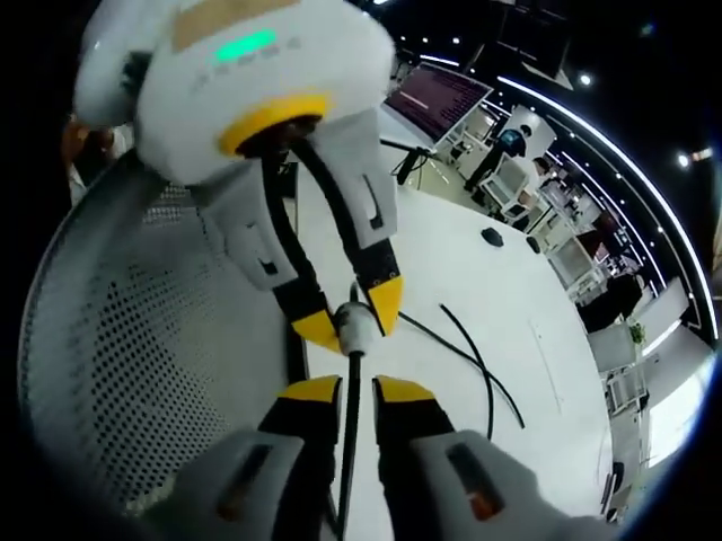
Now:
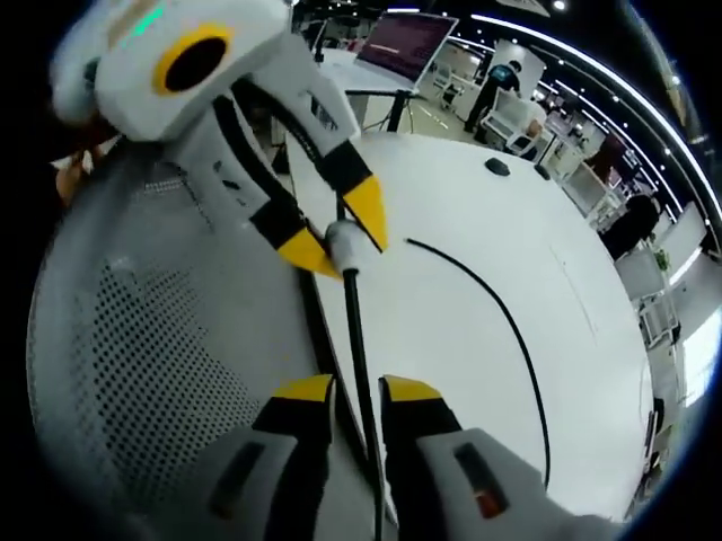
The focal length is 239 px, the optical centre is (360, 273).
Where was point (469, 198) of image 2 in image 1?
[462, 267]
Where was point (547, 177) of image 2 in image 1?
[537, 250]
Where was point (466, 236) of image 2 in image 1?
[454, 305]
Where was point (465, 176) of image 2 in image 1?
[462, 243]
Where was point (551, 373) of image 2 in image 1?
[513, 439]
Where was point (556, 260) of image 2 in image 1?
[533, 335]
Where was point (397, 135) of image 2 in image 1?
[405, 191]
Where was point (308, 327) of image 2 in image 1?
[294, 372]
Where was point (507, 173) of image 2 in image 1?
[500, 244]
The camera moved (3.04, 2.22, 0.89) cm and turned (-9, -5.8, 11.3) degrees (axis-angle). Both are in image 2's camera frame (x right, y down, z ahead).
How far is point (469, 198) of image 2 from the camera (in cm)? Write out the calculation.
In image 1: (462, 267)
Lens distortion: too large to triangulate
Depth by eye ~ 46.9 cm
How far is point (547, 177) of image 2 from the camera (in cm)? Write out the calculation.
In image 1: (537, 250)
Lens distortion: too large to triangulate
Depth by eye ~ 75.2 cm
